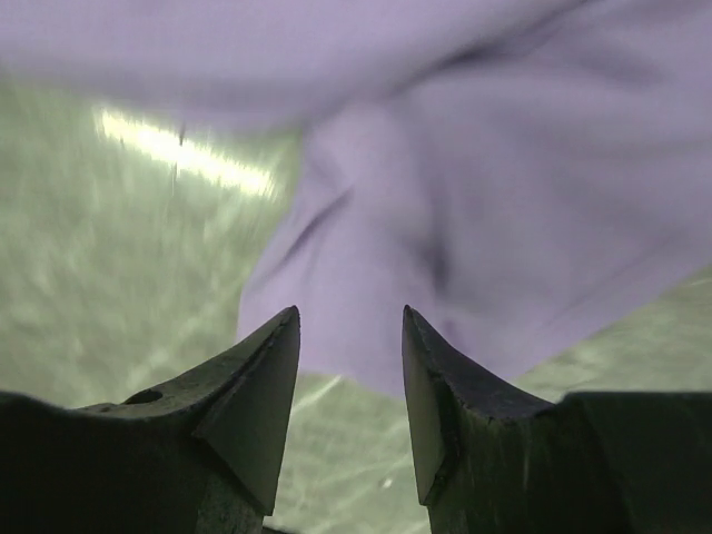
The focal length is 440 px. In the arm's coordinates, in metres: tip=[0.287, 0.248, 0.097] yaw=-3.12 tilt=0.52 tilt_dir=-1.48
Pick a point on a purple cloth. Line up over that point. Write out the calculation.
Purple cloth: at (513, 188)
Going straight down, the gripper lands at: (362, 247)
Gap right in the image: about 0.073 m
Gap up in the image: about 0.030 m
Image right, in the arm's axes = (cos(yaw), sin(yaw)) = (cos(-3.12), sin(-3.12)) = (-1.000, -0.022)
Image up, in the arm's axes = (-sin(yaw), cos(yaw)) = (0.022, -1.000)
Move = gap right * image right + gap up * image up = 0.073 * (-1.000, -0.022) + 0.030 * (0.022, -1.000) = (-0.072, -0.032) m
Goal = tip + move = (0.287, 0.248) + (-0.072, -0.032) = (0.215, 0.216) m
Distance to move = sqrt((-0.072)^2 + (-0.032)^2) = 0.079 m
Lined up before moving (within 0.02 m)? 0.079 >= 0.02, so no
